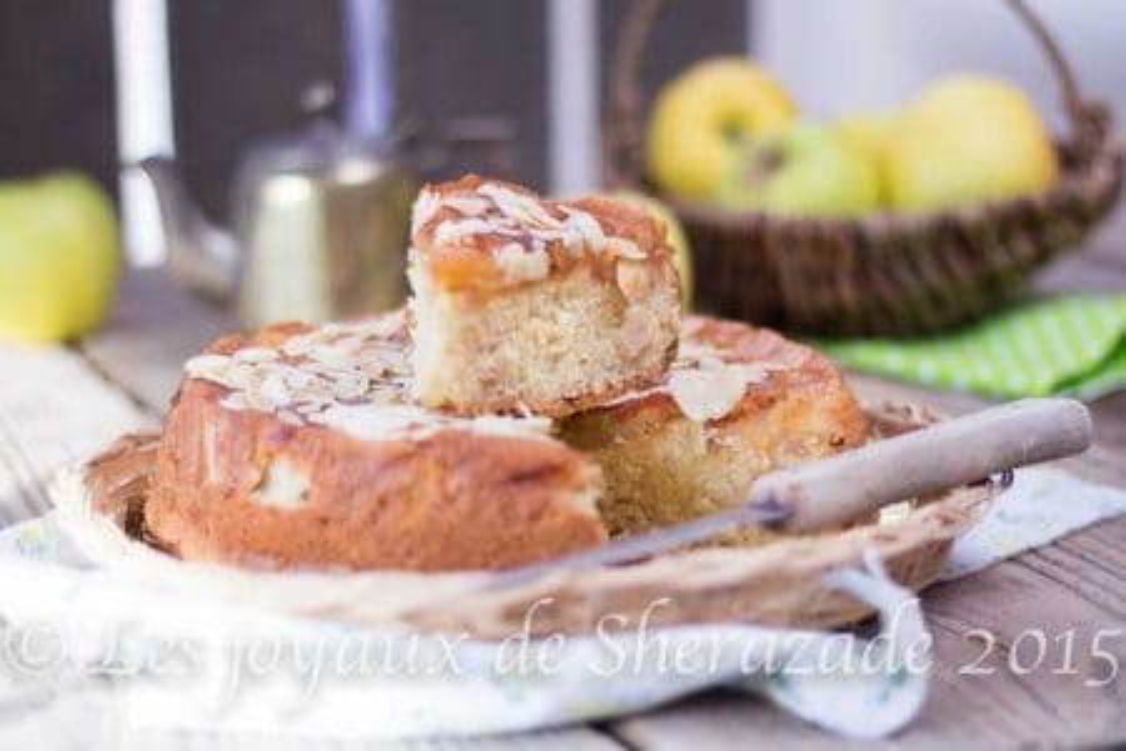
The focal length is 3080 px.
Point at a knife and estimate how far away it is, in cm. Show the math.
Position in the image: (862, 479)
Endpoints: (486, 584), (1087, 414)
Size in the image = sqrt((1087 - 486)^2 + (584 - 414)^2) = 625 px
Actual size ≈ 18.9 cm
Depth = focal length * actual size / size in the image = 3080 * 18.9 / 625 = 93.1 cm
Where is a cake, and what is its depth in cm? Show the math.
Position in the image: (489, 406)
Endpoints: (158, 461), (829, 361)
Size in the image = sqrt((829 - 158)^2 + (461 - 361)^2) = 678 px
Actual size ≈ 21.3 cm
Depth = focal length * actual size / size in the image = 3080 * 21.3 / 678 = 96.8 cm
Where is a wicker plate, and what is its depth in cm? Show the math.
Position in the image: (566, 594)
Endpoints: (63, 526), (942, 564)
Size in the image = sqrt((942 - 63)^2 + (564 - 526)^2) = 880 px
Actual size ≈ 25.6 cm
Depth = focal length * actual size / size in the image = 3080 * 25.6 / 880 = 89.6 cm
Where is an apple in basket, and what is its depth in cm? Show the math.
Position in the image: (801, 176)
Endpoints: (726, 176), (879, 178)
Size in the image = sqrt((879 - 726)^2 + (178 - 176)^2) = 153 px
Actual size ≈ 7.0 cm
Depth = focal length * actual size / size in the image = 3080 * 7.0 / 153 = 140.9 cm
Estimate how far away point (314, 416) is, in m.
0.94
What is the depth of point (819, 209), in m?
1.40
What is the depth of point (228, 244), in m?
1.50
